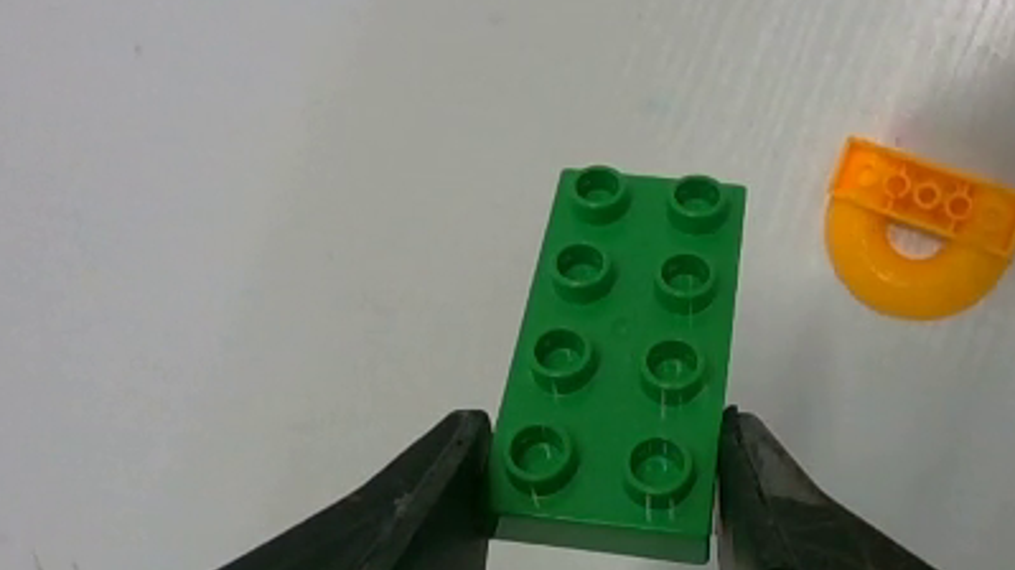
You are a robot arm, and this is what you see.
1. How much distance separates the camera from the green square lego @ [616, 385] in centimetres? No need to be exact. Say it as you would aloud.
fourteen centimetres
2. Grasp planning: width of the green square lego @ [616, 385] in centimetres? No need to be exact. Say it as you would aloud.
three centimetres
